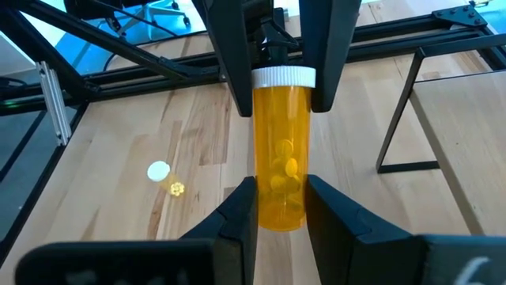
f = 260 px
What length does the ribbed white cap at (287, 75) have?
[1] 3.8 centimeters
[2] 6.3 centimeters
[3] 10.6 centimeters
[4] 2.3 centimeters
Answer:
[4]
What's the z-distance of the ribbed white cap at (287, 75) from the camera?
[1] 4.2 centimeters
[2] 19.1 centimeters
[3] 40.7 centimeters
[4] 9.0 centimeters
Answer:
[4]
